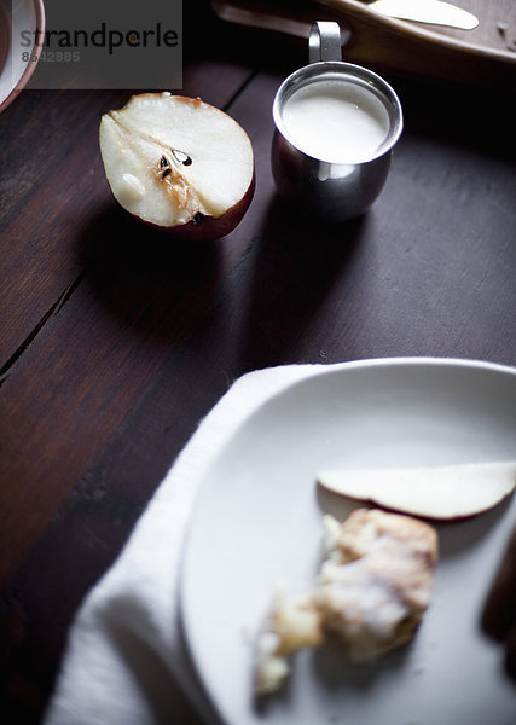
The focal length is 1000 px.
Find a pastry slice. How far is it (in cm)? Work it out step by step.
Pixel: (376, 580)
Endpoints: (359, 659), (390, 514)
Span in pixels = sqrt((390 - 359)**2 + (659 - 514)**2) = 148 px
True span ~ 5.5 cm
Depth = focal length * true span / span in pixels = 1000 * 5.5 / 148 = 37.2 cm
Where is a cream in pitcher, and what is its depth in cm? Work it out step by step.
Pixel: (334, 132)
Endpoints: (331, 221), (334, 23)
Span in pixels = sqrt((334 - 331)**2 + (221 - 23)**2) = 198 px
True span ~ 8.9 cm
Depth = focal length * true span / span in pixels = 1000 * 8.9 / 198 = 44.9 cm
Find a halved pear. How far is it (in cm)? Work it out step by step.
Pixel: (178, 164)
Endpoints: (105, 114), (245, 210)
Span in pixels = sqrt((245 - 105)**2 + (210 - 114)**2) = 170 px
True span ~ 7.6 cm
Depth = focal length * true span / span in pixels = 1000 * 7.6 / 170 = 44.7 cm
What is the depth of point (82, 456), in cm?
42.4
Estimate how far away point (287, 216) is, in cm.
48.0
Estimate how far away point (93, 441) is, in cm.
42.7
